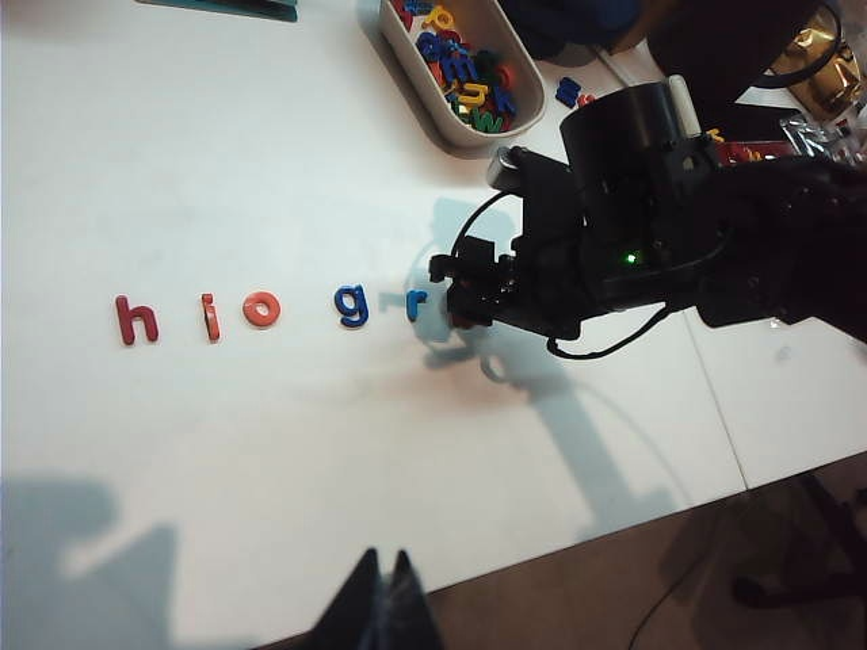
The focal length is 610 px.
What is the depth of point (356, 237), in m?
0.491
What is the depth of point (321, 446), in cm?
42.1
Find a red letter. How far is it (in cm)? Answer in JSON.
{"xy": [258, 298], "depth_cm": 43.3}
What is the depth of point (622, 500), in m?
0.512
